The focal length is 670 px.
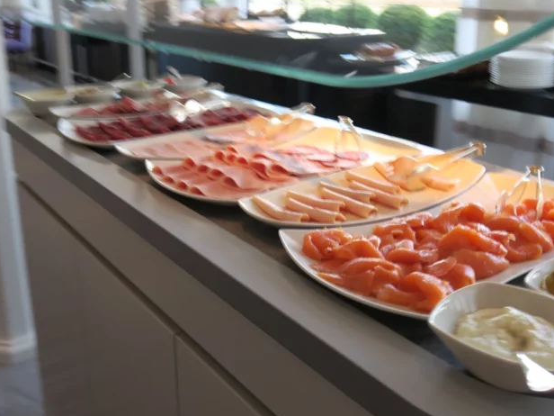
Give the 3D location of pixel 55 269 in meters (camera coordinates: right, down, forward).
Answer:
(-0.47, 0.13, 1.41)

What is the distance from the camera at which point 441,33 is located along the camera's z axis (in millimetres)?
641

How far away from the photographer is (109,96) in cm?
165

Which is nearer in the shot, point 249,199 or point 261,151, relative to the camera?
point 249,199

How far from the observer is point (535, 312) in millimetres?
630

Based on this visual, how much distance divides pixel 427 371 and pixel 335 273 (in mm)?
191

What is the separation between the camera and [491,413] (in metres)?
0.53

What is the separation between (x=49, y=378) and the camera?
5.39 ft

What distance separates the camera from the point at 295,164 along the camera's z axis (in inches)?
44.2

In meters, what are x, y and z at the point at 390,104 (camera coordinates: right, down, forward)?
(0.48, -0.44, 2.83)

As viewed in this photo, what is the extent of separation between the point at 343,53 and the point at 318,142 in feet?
1.86

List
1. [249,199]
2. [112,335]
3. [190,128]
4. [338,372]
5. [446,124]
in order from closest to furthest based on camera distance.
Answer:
[338,372]
[249,199]
[112,335]
[190,128]
[446,124]

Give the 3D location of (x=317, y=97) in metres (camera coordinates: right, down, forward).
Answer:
(0.19, -0.50, 3.02)

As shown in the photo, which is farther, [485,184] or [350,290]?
[485,184]

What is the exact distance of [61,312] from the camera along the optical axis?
1.43 m

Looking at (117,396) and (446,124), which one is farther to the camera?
(446,124)

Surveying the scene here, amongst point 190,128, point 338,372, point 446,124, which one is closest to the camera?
point 338,372

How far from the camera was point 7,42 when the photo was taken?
7.12 metres

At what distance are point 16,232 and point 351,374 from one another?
5.66ft

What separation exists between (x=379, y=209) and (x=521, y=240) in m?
0.21

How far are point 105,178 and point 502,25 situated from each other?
732 millimetres

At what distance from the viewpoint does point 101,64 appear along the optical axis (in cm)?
491

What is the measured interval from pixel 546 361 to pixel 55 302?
3.76ft
